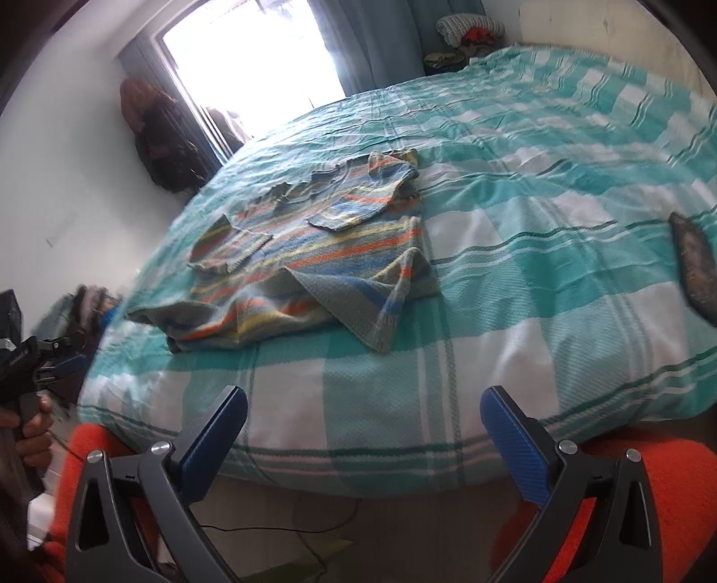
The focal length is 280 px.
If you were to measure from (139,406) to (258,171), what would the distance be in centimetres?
74.6

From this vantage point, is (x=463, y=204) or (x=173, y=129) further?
(x=173, y=129)

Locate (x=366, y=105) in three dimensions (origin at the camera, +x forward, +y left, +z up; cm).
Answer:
(99.6, -2.4, 91.3)

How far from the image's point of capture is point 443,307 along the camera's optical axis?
21.7 cm

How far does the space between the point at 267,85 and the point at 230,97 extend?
0.485m

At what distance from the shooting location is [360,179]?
44.1cm

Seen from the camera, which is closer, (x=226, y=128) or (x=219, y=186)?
(x=219, y=186)

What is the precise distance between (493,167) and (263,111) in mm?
3324

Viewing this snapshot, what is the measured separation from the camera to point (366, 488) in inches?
7.75

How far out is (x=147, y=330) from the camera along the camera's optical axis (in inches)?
15.42

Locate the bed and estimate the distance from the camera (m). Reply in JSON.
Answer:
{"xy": [515, 278], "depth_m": 0.209}

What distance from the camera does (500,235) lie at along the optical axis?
250 millimetres

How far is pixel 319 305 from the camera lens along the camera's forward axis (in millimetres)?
247

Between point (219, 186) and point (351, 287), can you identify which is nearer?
point (351, 287)

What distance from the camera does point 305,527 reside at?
51.5 centimetres

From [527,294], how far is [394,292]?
11.1 cm

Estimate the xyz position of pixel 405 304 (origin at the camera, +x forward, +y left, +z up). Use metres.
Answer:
(0.229, -0.037, 0.003)

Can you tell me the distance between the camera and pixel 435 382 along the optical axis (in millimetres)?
184
